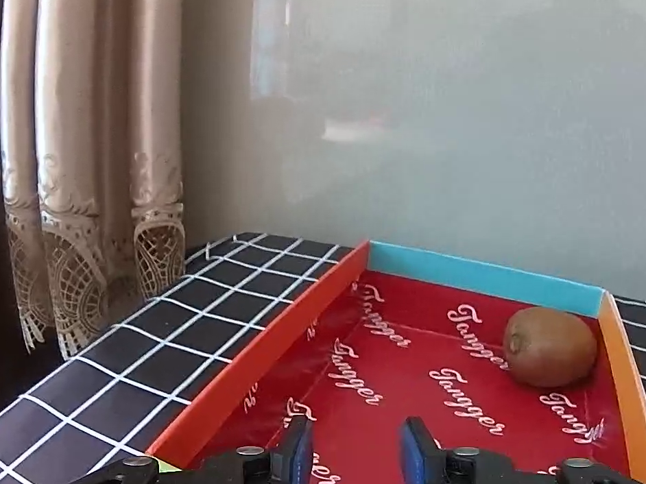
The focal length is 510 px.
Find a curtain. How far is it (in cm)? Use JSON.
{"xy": [99, 107], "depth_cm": 46.1}
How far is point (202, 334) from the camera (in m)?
0.333
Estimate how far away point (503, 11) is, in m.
0.427
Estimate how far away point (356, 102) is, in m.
0.505
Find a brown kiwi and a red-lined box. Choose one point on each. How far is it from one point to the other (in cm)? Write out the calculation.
Brown kiwi: at (549, 347), depth ≈ 28.2 cm
Red-lined box: at (249, 388), depth ≈ 21.5 cm
Gap in the image plane ≈ 15.7 cm
Depth gap = 28.2 − 21.5 = 6.7 cm
Distance = √(gap in the image plane² + depth gap²) = √(15.7² + 6.7²) = 17.1 cm
